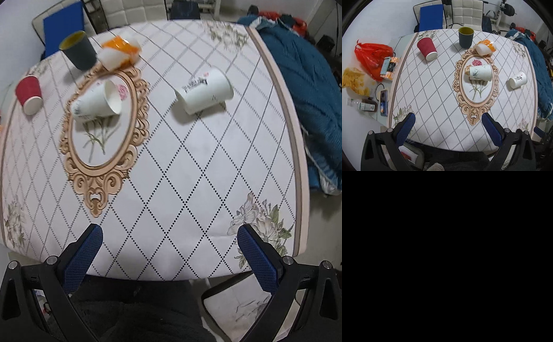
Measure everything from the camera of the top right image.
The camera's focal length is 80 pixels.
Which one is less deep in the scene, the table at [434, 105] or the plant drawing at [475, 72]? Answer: The plant drawing.
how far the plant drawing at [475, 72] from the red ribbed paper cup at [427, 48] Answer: 24.9 cm.
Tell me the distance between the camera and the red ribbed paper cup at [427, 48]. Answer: 34.6 cm.
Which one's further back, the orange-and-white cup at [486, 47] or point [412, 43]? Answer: Point [412, 43].
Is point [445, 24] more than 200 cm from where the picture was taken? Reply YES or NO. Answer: NO.
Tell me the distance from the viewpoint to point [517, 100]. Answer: 30.4 cm.
